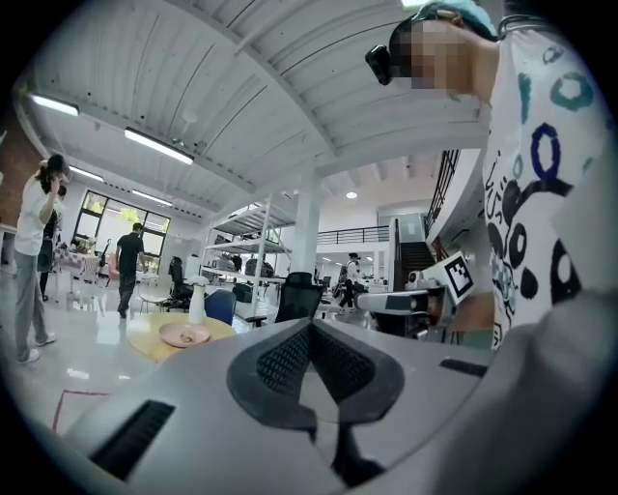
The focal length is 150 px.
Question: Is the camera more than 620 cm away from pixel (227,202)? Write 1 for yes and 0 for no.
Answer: 0

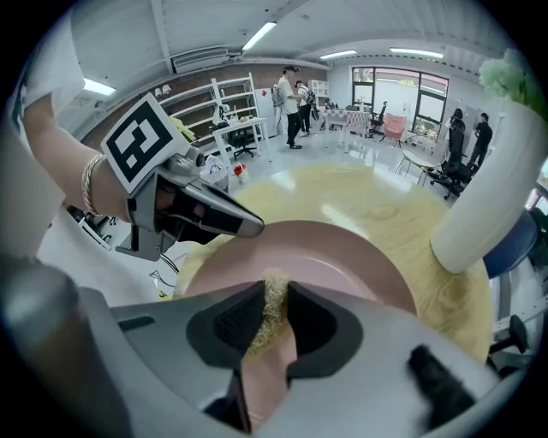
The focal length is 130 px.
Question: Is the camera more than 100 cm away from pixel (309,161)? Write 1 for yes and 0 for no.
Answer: 1

